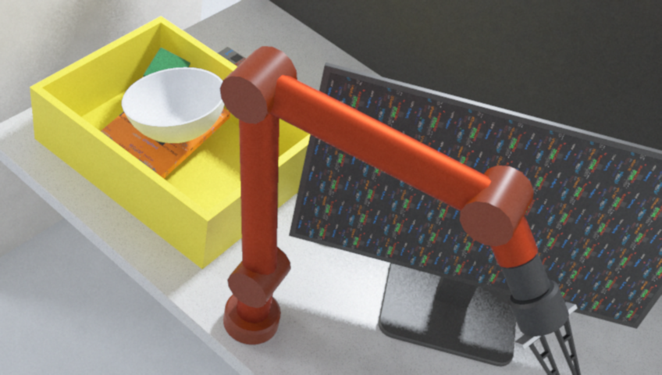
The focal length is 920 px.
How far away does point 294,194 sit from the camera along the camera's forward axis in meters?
1.610

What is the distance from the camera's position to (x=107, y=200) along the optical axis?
1531 mm

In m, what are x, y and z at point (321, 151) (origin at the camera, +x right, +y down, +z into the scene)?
(-0.014, -0.050, 1.297)

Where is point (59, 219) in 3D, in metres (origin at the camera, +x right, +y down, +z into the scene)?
(-0.663, 0.079, 2.242)

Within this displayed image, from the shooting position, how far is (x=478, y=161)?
125.1 cm

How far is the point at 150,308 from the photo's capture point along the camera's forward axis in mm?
2118

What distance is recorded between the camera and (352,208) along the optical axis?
4.480 ft

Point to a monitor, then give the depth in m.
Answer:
(567, 216), 1.291 m

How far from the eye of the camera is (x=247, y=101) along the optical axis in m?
1.066

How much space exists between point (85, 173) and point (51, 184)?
58mm

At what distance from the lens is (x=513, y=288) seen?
1096mm

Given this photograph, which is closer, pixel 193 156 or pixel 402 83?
pixel 402 83

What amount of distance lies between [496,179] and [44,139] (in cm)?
85.6

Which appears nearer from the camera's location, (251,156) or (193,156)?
(251,156)

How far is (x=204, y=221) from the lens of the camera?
54.59 inches

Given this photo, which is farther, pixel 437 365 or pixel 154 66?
pixel 154 66

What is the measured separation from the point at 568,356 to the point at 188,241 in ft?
2.025

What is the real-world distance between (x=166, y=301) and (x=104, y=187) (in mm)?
240
